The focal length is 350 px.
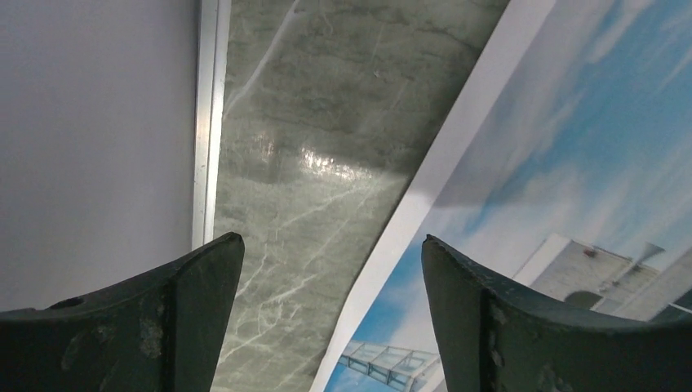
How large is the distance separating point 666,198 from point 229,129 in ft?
0.661

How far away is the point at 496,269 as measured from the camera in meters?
0.189

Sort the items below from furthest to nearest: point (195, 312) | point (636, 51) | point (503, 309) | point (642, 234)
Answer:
point (642, 234) > point (636, 51) > point (195, 312) > point (503, 309)

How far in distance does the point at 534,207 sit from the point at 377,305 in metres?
0.101

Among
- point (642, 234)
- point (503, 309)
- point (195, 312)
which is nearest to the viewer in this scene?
point (503, 309)

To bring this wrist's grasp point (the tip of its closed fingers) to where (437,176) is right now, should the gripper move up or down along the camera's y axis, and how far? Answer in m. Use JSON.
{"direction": "up", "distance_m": 0.028}

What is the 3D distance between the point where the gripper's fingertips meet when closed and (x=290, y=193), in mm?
39

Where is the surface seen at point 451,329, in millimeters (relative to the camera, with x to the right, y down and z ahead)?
(32, 40, 107)

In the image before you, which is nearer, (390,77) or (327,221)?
(390,77)

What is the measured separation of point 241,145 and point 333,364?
15.7 cm

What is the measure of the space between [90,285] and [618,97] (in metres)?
0.218

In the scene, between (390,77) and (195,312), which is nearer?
(195,312)

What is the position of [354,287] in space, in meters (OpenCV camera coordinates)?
(0.005, 0.052, 0.204)

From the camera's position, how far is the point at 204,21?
0.138 meters

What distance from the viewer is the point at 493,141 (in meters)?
0.155

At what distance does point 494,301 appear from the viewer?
0.079m

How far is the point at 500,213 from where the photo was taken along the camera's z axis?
6.80 inches

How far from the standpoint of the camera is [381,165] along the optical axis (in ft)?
0.539

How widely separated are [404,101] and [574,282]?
137mm

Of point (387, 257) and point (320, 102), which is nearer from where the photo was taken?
point (320, 102)

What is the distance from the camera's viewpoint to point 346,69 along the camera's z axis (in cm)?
14.3

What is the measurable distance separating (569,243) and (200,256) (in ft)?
0.564

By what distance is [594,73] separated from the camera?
13.7 cm

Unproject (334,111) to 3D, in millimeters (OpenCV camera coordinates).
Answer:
(-4, -38, 153)

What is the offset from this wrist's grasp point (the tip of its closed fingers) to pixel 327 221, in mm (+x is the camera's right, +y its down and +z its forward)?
(-3, -5, 33)

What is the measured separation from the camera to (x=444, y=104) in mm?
148

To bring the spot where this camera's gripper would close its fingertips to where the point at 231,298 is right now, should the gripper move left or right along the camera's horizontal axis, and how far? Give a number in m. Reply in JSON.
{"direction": "left", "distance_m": 0.038}
